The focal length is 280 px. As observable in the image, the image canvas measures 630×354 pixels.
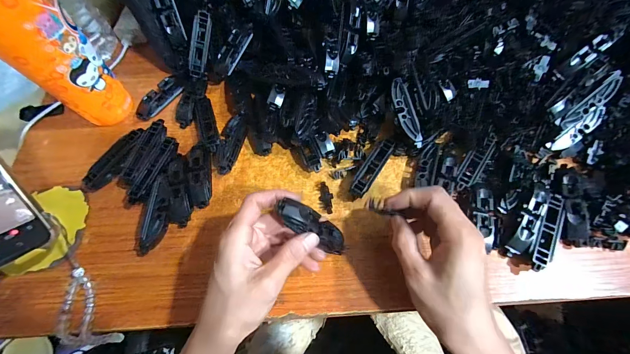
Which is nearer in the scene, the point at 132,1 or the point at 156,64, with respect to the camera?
the point at 132,1

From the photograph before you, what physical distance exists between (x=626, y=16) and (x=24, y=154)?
70.6 centimetres

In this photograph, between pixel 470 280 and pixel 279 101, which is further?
pixel 279 101

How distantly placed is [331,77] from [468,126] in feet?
0.525

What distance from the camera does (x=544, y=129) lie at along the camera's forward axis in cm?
30.0

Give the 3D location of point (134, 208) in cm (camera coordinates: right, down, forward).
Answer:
(-19.4, 3.4, 30.3)

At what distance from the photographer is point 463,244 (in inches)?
7.47

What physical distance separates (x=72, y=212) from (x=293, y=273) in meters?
0.241

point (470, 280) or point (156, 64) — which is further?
point (156, 64)

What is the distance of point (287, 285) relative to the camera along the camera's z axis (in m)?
0.265

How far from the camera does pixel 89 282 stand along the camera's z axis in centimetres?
26.6

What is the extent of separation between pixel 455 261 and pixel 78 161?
43.0 centimetres

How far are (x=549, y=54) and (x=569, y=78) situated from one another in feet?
0.114

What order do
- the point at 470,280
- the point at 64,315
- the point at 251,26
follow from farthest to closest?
the point at 251,26, the point at 64,315, the point at 470,280

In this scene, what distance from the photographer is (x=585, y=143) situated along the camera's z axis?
11.97 inches

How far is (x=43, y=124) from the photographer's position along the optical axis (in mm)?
354

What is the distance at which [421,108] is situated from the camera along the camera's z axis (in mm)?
316

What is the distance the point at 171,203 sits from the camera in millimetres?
291

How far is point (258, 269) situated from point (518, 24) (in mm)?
380

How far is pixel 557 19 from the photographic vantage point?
0.313 meters

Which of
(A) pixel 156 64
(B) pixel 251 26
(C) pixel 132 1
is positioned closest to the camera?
(C) pixel 132 1

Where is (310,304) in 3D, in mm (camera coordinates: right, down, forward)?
(-4, 116, 257)

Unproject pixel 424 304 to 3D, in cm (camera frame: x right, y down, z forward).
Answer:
(7.7, 9.0, 19.8)
